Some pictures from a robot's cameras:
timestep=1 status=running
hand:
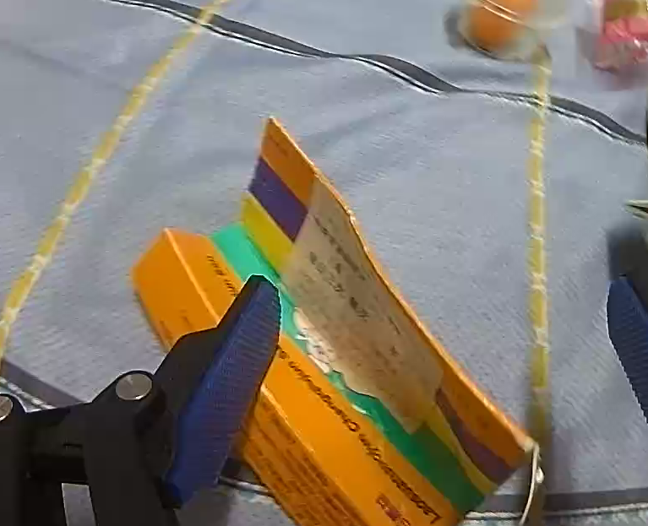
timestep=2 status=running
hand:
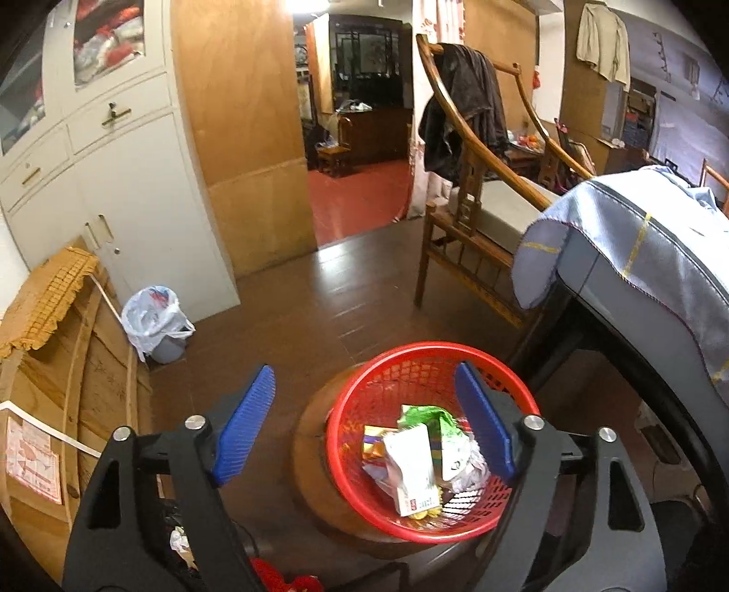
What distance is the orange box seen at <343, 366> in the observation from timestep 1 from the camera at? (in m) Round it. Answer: around 0.13 metres
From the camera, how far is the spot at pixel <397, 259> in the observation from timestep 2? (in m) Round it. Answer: around 1.43 metres
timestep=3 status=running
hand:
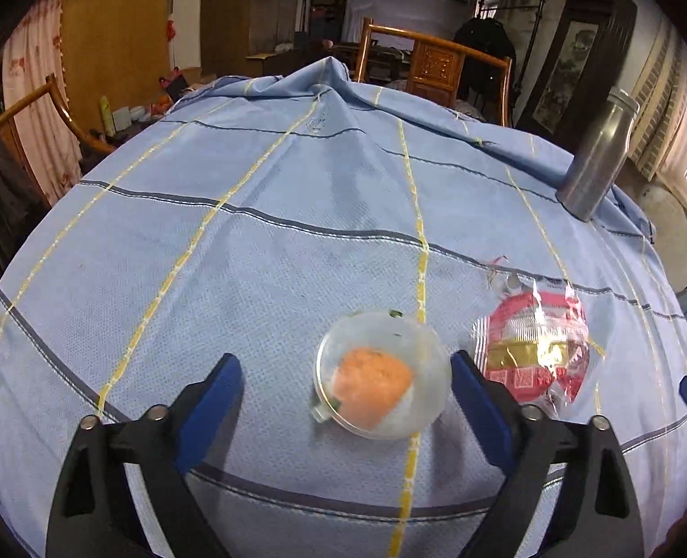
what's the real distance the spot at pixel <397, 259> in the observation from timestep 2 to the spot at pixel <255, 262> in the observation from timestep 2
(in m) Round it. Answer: around 0.78 metres
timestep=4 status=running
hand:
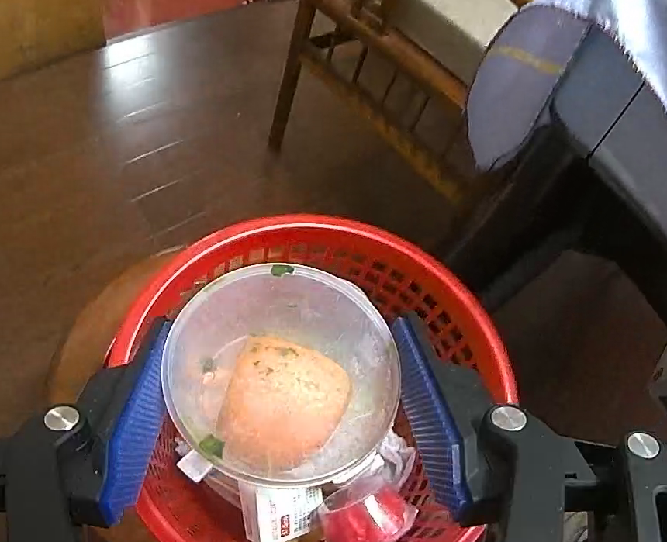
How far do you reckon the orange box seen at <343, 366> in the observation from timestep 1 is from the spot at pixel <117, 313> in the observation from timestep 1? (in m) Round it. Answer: around 0.07 metres
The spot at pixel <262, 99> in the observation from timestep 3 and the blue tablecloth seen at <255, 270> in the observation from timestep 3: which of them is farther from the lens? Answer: the spot at pixel <262, 99> in the observation from timestep 3
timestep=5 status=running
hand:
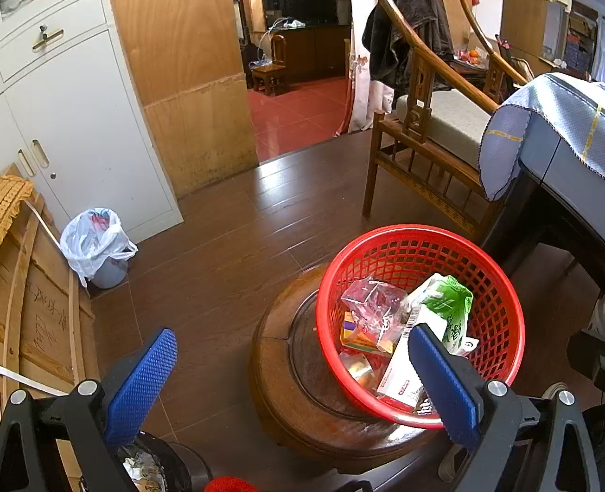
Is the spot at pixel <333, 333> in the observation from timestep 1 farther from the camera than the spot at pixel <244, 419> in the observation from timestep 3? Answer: yes
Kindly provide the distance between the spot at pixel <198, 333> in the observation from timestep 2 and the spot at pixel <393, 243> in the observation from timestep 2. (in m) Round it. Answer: around 1.10 metres
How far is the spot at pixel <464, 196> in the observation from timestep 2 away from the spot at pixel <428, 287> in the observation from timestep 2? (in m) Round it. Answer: around 0.59 metres
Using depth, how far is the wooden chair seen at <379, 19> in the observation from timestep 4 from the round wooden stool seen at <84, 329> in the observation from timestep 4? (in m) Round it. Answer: around 0.61 metres
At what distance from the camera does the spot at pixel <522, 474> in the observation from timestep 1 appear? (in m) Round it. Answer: around 0.13 metres
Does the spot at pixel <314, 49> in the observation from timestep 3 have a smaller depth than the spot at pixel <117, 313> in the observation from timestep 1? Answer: no
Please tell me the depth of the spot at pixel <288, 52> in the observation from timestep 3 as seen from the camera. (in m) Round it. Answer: around 1.79 metres
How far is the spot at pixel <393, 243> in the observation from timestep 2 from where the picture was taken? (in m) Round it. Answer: around 1.55 metres
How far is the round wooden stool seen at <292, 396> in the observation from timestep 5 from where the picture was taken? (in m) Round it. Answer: around 0.35 metres
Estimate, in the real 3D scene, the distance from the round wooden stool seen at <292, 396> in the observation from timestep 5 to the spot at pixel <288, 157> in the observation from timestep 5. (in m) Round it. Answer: around 1.36 metres
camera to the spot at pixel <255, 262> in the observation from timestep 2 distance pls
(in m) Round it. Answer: around 1.48 metres
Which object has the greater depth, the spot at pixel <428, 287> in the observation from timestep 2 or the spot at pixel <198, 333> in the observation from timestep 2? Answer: the spot at pixel <428, 287> in the observation from timestep 2
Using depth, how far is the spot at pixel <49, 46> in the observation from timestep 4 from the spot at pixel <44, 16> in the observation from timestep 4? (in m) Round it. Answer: around 0.11 metres
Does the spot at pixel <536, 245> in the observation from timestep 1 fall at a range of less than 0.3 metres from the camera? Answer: yes
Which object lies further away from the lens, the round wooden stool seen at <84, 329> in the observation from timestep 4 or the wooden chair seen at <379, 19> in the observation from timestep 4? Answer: the wooden chair
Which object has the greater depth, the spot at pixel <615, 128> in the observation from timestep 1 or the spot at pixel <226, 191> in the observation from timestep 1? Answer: the spot at pixel <615, 128> in the observation from timestep 1
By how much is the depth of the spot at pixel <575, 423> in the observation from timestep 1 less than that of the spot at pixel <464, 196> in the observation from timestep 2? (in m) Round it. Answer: 0.56 metres
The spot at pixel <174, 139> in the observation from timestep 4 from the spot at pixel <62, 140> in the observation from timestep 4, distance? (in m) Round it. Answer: around 0.27 metres
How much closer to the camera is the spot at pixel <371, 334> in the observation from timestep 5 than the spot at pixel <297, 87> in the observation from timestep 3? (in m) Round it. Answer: 0.13 metres
